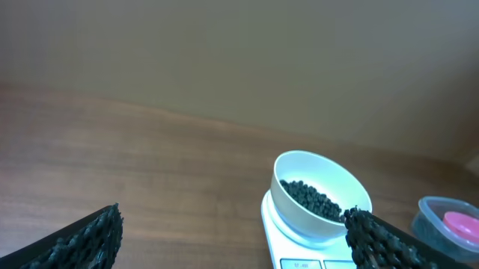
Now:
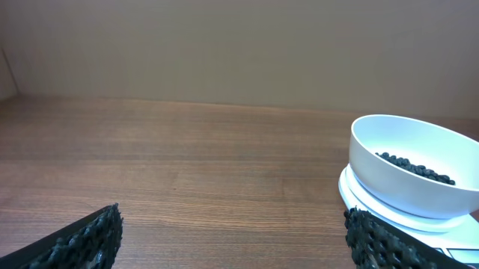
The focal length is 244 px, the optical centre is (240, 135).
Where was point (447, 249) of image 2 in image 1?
[324, 261]
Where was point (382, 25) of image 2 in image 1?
[319, 68]
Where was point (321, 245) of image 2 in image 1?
[237, 255]
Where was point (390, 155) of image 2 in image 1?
[303, 184]
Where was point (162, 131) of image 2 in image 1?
[113, 137]
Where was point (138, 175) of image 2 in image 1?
[86, 184]
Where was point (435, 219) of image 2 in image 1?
[319, 240]
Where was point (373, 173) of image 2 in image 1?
[282, 204]
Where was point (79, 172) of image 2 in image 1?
[24, 177]
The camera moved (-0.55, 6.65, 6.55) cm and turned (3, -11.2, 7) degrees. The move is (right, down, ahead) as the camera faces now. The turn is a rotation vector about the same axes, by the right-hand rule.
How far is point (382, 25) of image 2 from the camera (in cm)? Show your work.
In image 1: (319, 68)
Lens distortion: small
With the camera's turn undone = (319, 68) rotated by (-3, 11.2, -7) degrees = (365, 64)
Disparity in y = 64 − 25 = 39 px
Pixels from centre = 64 − 135 = -71 px
Depth = (focal length × move down − pixels from centre × move ahead) / disparity = (244 × 6.65 − (-71) × 6.55) / 39 = (1622.6 − (-465.05)) / 39 = 2087.65 / 39 = 53.5 cm
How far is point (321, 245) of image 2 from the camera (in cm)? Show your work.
In image 1: (237, 255)
Lens distortion: small
With the camera's turn undone = (237, 255) rotated by (-3, 11.2, -7) degrees = (302, 271)
Disparity in y = 271 − 245 = 26 px
Pixels from centre = 271 − 135 = 136 px
Depth = (focal length × move down − pixels from centre × move ahead) / disparity = (244 × 6.65 − 136 × 6.55) / 26 = (1622.6 − 890.8) / 26 = 731.8 / 26 = 28.1 cm
